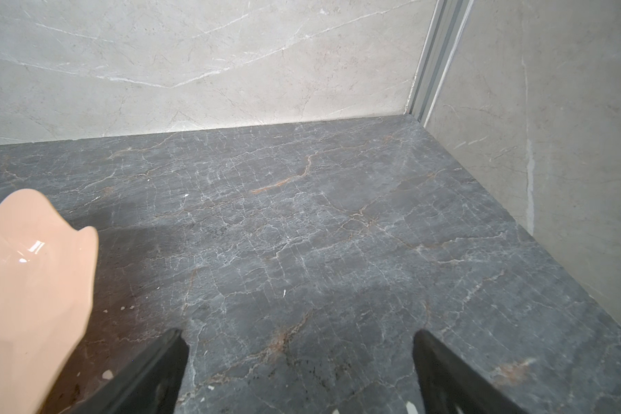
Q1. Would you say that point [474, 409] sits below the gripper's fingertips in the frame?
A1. yes

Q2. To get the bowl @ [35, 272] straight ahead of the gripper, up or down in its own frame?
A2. down

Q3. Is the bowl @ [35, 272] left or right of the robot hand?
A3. left

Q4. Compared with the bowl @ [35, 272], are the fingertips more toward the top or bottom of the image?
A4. bottom

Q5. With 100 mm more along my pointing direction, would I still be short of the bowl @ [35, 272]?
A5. no

